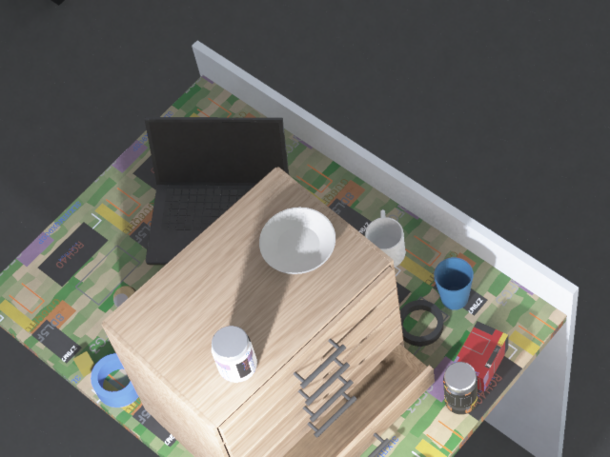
Depth-wise, how much farther is the block @ x=84, y=364 than the jar @ x=233, y=353?
(A) 199 centimeters
(B) 56 centimeters
(C) 106 centimeters
(D) 30 centimeters
(B)
The mug @ x=387, y=237 is how far from the camera?
(A) 334 centimeters
(B) 163 centimeters
(C) 688 centimeters
(D) 1415 centimeters
(A)
How distant is the block @ x=84, y=364 from the jar @ x=233, y=353?
(A) 67 centimeters
(B) 103 centimeters
(A)
Kindly provide the distance between the mug @ x=387, y=237 and point x=457, y=265.
(A) 12 centimeters
(B) 21 centimeters
(B)
